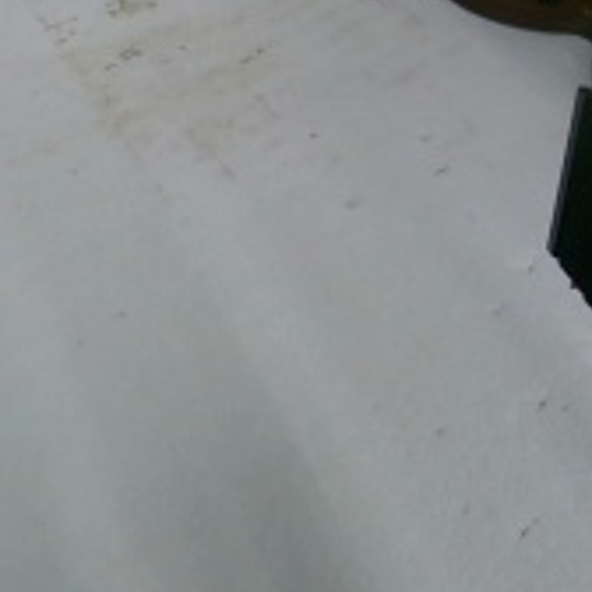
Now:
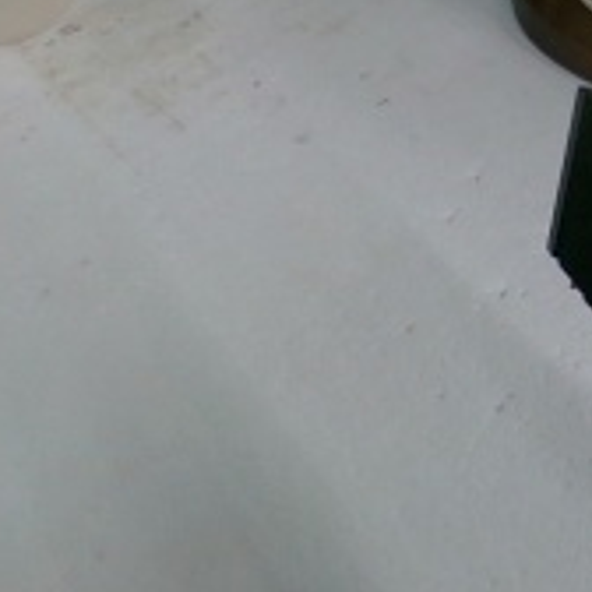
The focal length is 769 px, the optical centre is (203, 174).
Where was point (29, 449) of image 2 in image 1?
[48, 509]
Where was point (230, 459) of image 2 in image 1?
[243, 550]
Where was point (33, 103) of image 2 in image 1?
[86, 133]
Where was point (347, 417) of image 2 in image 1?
[364, 521]
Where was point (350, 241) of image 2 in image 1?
[390, 325]
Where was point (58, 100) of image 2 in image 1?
[111, 132]
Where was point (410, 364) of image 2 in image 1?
[436, 471]
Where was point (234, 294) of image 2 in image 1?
[265, 369]
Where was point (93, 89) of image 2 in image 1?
[147, 124]
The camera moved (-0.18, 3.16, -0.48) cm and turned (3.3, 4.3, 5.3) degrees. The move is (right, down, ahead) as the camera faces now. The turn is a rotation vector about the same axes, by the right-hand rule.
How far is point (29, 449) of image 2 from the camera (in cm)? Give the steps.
Same point in image 1: (48, 509)
Lens distortion: small
Without the rotation = (48, 509) rotated by (-3.3, -4.3, -5.3) degrees = (17, 586)
Parallax in y = 586 − 449 = 137 px
Pixels from centre = 586 − 174 = 412 px
Depth = (focal length × move down − pixels from centre × move ahead) / parallax = (769 × 3.16 − 412 × (-0.48)) / 137 = (2430.04 − (-197.76)) / 137 = 2627.8 / 137 = 19.2 cm
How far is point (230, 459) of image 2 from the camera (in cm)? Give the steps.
Same point in image 1: (243, 550)
Lens distortion: small
Without the rotation = (243, 550) rotated by (-3.3, -4.3, -5.3) degrees = (223, 602)
Parallax in y = 602 − 459 = 143 px
Pixels from centre = 602 − 174 = 428 px
Depth = (focal length × move down − pixels from centre × move ahead) / parallax = (769 × 3.16 − 428 × (-0.48)) / 143 = (2430.04 − (-205.44)) / 143 = 2635.48 / 143 = 18.4 cm
